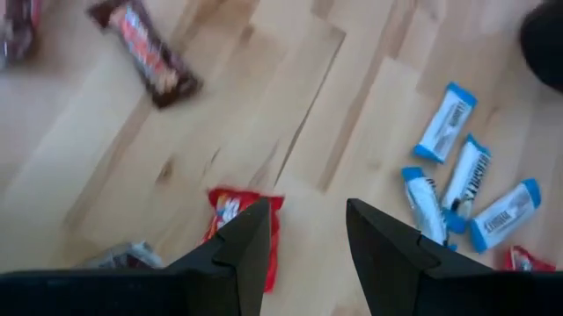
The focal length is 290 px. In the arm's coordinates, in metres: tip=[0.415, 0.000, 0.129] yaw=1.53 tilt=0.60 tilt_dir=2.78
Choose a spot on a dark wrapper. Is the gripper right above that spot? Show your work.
Dark wrapper: at (171, 80)
Spot straight below the gripper: (263, 216)
Offset right in the picture ≈ -0.076 m
Offset up in the picture ≈ 0.103 m
Picture right, in the arm's axes = (cos(yaw), sin(yaw)) = (cos(1.53), sin(1.53)) = (0.041, 0.999)
Picture up, in the arm's axes = (-sin(yaw), cos(yaw)) = (-0.999, 0.041)
Move = offset right × picture right + offset up × picture up = -0.076 × (0.041, 0.999) + 0.103 × (-0.999, 0.041) = (-0.106, -0.072) m
Goal = tip + move = (0.415, 0.000) + (-0.106, -0.072) = (0.309, -0.072) m
Distance to move = √((-0.106)² + (-0.072)²) = 0.128 m
Lined up (within 0.02 m)? 0.128 ≥ 0.02, so no
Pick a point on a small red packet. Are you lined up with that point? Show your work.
Small red packet: at (231, 200)
Spot straight below the gripper: (263, 216)
Offset right in the picture ≈ -0.027 m
Offset up in the picture ≈ 0.012 m
Picture right, in the arm's axes = (cos(yaw), sin(yaw)) = (cos(1.53), sin(1.53)) = (0.041, 0.999)
Picture up, in the arm's axes = (-sin(yaw), cos(yaw)) = (-0.999, 0.041)
Move = offset right × picture right + offset up × picture up = -0.027 × (0.041, 0.999) + 0.012 × (-0.999, 0.041) = (-0.013, -0.026) m
Goal = tip + move = (0.415, 0.000) + (-0.013, -0.026) = (0.402, -0.026) m
Distance to move = √((-0.013)² + (-0.026)²) = 0.029 m
Lined up (within 0.02 m)? 0.029 ≥ 0.02, so no
